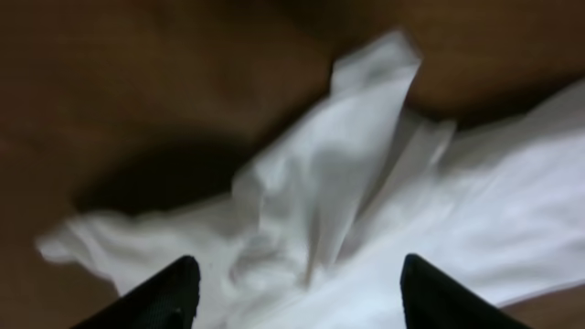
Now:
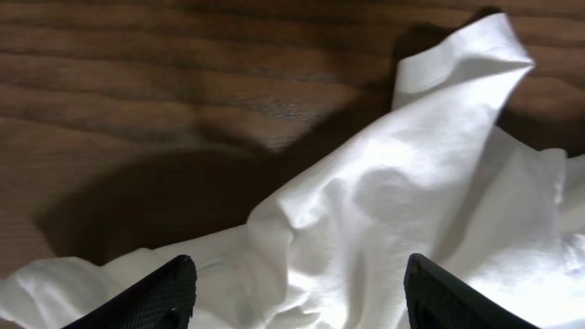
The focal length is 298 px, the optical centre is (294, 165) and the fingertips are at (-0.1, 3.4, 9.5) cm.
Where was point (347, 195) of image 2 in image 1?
[303, 167]
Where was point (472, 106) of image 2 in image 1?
[381, 103]
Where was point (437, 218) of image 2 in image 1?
[364, 180]
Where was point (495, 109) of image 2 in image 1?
[398, 103]
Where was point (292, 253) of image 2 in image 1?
[265, 208]
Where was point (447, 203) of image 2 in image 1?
[370, 169]
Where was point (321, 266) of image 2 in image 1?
[287, 217]
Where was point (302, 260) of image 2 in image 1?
[272, 212]
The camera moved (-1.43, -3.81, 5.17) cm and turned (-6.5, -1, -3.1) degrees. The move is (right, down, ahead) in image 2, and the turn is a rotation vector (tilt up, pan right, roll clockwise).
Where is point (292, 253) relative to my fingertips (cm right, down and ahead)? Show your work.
In image 1: (265, 208)
Lens distortion: small
Without the rotation = (265, 208) rotated by (6.5, 1, 3.1) degrees = (269, 172)
Parallax in y = 172 - 253 = -81 px
Pixels from centre = 172 - 165 = 7 px
Depth = (focal length · move down - pixels from centre · move ahead) / parallax = (298 · (-3.81) - 7 · 5.17) / (-81) = (-1135.38 - 36.19) / (-81) = -1171.57 / (-81) = 14.5 cm
Right of the camera = (x - centre x) · depth / focal length = (292 - 294) · 14.5 / 298 = -0.1 cm
Down from the camera = (y - centre y) · depth / focal length = (253 - 165) · 14.5 / 298 = 4.3 cm
From the fingertips = (right, down, depth) - fingertips = (-0.1, 4.3, 14.5) - (-0.1, 3.4, 9.5) = (0.0, 0.9, 5.0) cm
Between the fingers? no
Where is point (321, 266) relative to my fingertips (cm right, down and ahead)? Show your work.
In image 1: (287, 217)
Lens distortion: small
Without the rotation = (287, 217) rotated by (6.5, 1, 3.1) degrees = (290, 182)
Parallax in y = 182 - 266 = -84 px
Pixels from centre = 182 - 165 = 17 px
Depth = (focal length · move down - pixels from centre · move ahead) / parallax = (298 · (-3.81) - 17 · 5.17) / (-84) = (-1135.38 - 87.89) / (-84) = -1223.27 / (-84) = 14.6 cm
Right of the camera = (x - centre x) · depth / focal length = (321 - 294) · 14.6 / 298 = 1.3 cm
Down from the camera = (y - centre y) · depth / focal length = (266 - 165) · 14.6 / 298 = 4.9 cm
From the fingertips = (right, down, depth) - fingertips = (1.3, 4.9, 14.6) - (-0.1, 3.4, 9.5) = (1.4, 1.5, 5.1) cm
Between the fingers? no
